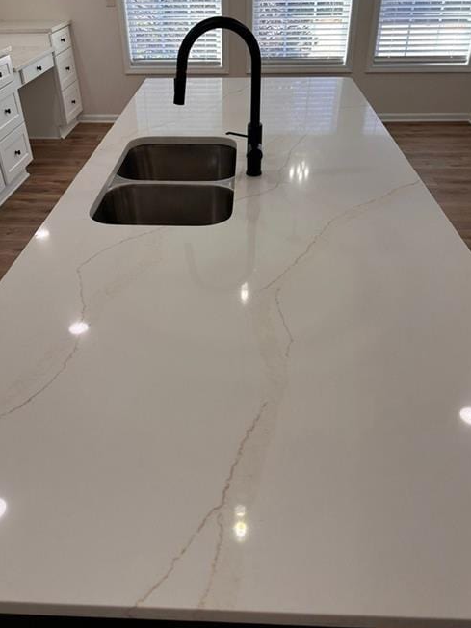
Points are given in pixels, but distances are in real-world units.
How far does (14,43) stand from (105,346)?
442cm

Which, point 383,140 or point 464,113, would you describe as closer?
point 383,140

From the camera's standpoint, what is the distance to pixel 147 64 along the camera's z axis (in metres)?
4.88

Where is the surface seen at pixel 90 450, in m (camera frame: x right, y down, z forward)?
(-0.20, 0.19, 0.71)

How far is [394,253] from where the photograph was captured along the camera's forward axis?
1153mm

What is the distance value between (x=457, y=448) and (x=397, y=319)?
0.97ft

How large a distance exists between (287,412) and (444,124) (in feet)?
17.0

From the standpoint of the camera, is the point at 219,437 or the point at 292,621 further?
the point at 219,437

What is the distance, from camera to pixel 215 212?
5.14ft

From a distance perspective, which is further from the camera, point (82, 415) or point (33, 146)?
point (33, 146)

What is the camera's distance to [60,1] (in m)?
4.60

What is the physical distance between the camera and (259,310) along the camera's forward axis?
979mm

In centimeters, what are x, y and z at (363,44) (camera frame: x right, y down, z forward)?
(119, -251, 477)

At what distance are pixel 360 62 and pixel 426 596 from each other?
16.9 ft

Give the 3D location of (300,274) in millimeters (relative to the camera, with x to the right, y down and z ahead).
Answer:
(137, -85, 1083)

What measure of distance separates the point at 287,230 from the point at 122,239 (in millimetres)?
399

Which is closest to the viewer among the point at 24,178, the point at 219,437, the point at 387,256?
the point at 219,437

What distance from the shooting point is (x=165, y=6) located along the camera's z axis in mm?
4627

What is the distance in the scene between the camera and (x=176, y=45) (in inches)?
191

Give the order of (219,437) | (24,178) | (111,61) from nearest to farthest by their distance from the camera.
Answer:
1. (219,437)
2. (24,178)
3. (111,61)

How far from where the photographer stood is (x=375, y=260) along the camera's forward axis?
113cm

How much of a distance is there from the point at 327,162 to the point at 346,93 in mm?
887

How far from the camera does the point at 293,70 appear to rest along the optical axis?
489 cm
